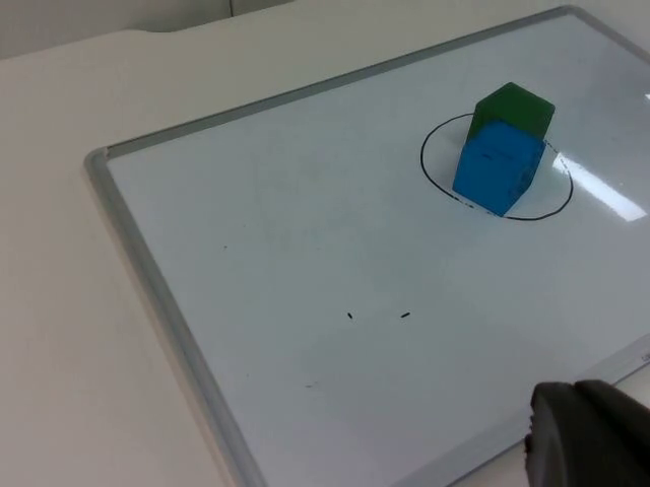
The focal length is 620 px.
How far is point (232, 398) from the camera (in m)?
0.409
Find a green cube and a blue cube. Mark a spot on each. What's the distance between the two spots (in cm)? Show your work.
Green cube: at (513, 106), depth ≈ 53.5 cm
Blue cube: at (500, 159), depth ≈ 49.3 cm
Offset in the image plane ≈ 5.7 cm
Depth offset = 53.5 − 49.3 = 4.2 cm
Distance = √(offset in the image plane² + depth offset²) = √(5.7² + 4.2²) = 7.1 cm
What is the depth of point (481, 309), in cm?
46.0
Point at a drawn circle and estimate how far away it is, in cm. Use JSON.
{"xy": [443, 190], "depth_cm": 54.1}
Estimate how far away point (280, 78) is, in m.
0.645
